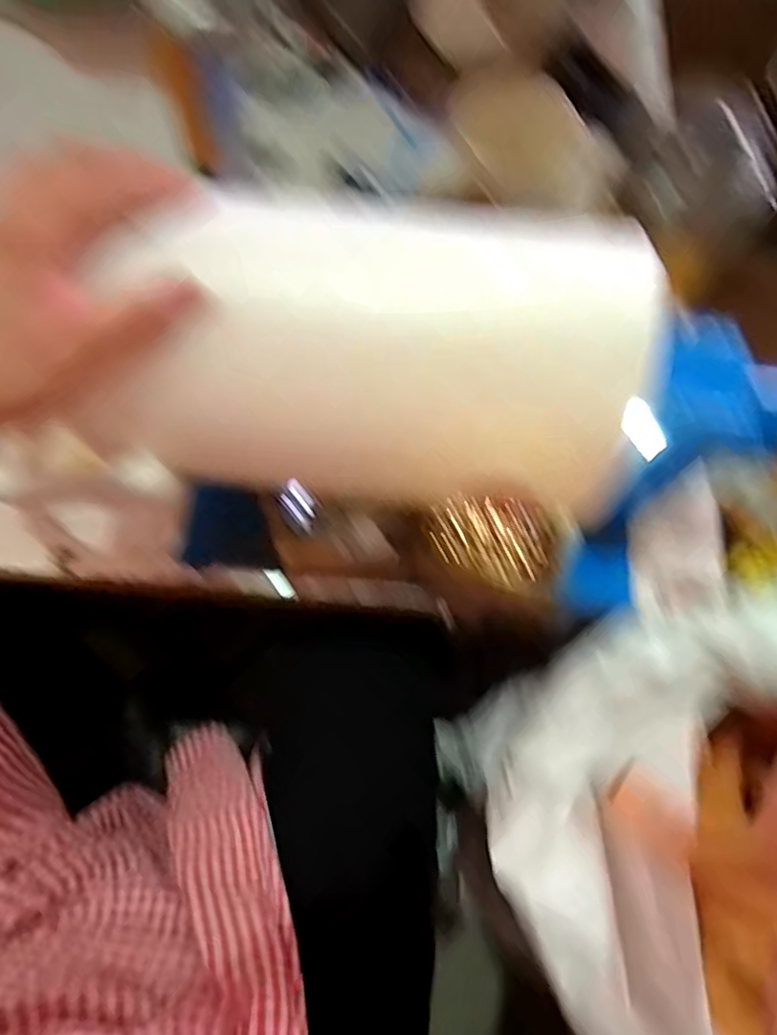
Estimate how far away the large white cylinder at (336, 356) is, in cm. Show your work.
Edge pixels: (83, 276), (666, 325)
Actual size ~ 30.3 cm
Size in pixels = sqrt((666 - 83)**2 + (325 - 276)**2) = 585 px
Focal length ~ 600 px
Distance from the camera = focal length * actual size / size in pixels = 600 * 30.3 / 585 = 31.1 cm
